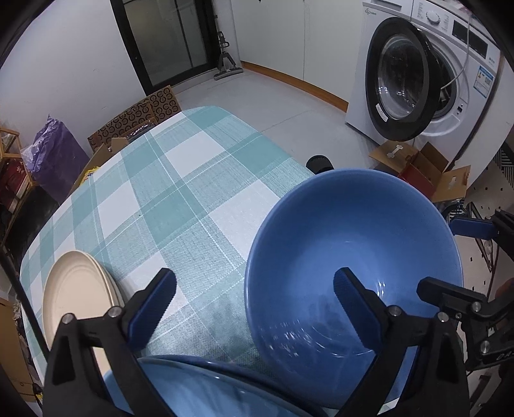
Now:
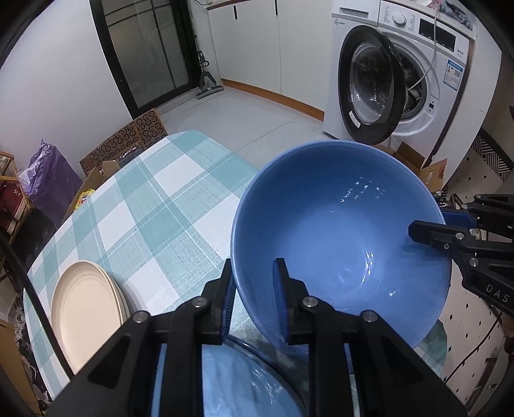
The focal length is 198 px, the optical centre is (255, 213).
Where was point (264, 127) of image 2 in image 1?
[284, 112]
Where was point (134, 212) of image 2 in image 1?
[140, 194]
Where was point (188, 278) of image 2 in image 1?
[201, 280]
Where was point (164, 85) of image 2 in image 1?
[181, 64]
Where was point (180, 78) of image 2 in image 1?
[198, 59]
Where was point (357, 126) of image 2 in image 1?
[384, 119]
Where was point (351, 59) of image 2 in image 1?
[382, 51]
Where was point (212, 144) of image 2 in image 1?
[235, 121]
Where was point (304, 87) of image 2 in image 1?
[328, 75]
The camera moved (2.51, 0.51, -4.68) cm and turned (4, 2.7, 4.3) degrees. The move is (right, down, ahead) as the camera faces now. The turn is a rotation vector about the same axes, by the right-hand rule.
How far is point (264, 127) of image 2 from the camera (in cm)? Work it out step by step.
Same point in image 1: (284, 112)
Lens distortion: too large to triangulate
Estimated depth ≈ 114.0 cm
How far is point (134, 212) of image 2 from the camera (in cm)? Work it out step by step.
Same point in image 1: (140, 194)
Lens distortion: too large to triangulate
Estimated depth ≈ 29.6 cm
